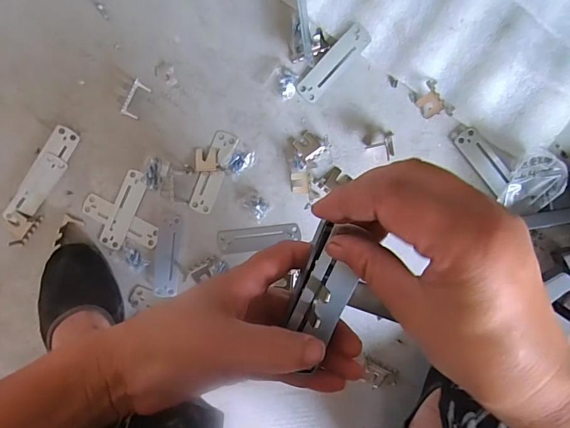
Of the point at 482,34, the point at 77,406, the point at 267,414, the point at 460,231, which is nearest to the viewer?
the point at 460,231

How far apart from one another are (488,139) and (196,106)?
33.0 cm

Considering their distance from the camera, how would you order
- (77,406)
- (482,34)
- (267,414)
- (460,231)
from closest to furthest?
(460,231) < (77,406) < (482,34) < (267,414)

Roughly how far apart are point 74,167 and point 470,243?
0.448 m

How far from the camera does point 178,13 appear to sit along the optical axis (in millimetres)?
442

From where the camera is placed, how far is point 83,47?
444mm

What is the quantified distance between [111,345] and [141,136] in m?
0.306

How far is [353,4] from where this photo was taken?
42.9 centimetres

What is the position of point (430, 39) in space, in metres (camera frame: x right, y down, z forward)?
(0.156, -0.187, 0.425)

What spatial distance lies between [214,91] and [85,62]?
0.148 meters

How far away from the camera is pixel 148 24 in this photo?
1.462 feet

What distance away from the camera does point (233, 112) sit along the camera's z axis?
451 millimetres

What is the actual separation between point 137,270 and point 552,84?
1.652 feet

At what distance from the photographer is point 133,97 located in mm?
448

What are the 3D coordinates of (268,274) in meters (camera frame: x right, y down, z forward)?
(-0.010, 0.037, 0.243)

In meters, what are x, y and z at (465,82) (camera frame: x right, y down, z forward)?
(0.198, -0.145, 0.435)

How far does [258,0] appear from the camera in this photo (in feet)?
1.440

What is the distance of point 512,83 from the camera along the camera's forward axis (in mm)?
430

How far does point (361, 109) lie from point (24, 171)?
0.396 meters

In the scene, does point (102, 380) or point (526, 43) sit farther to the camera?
point (526, 43)

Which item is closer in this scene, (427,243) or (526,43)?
(427,243)

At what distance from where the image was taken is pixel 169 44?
445mm
